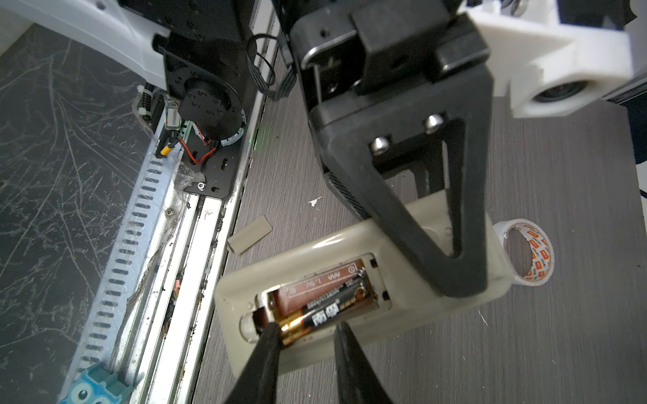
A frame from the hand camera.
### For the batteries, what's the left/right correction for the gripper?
It comes to 11 millimetres right.

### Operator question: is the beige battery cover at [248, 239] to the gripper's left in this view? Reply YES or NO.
YES

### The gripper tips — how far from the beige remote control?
Something like 31 millimetres.

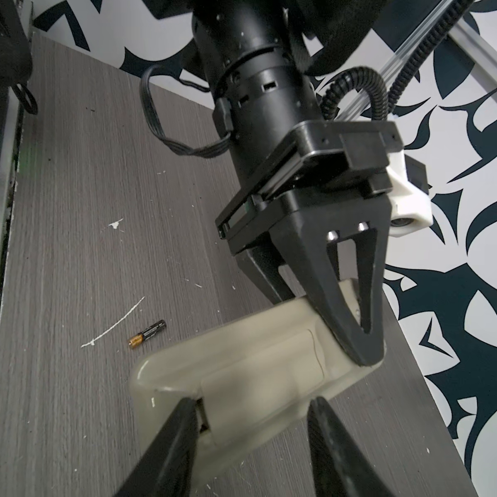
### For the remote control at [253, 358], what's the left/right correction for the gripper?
It comes to 1 millimetre right.

